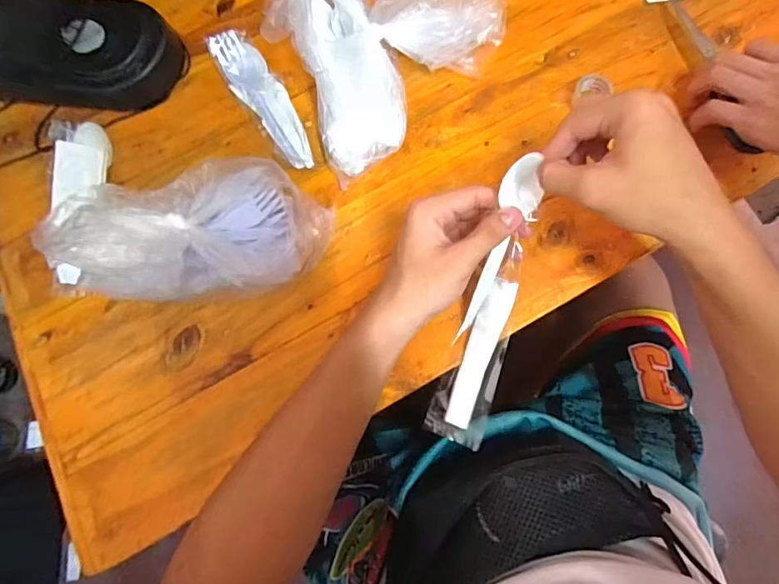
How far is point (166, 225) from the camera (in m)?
0.33
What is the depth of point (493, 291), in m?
0.36
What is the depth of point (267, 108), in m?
0.43
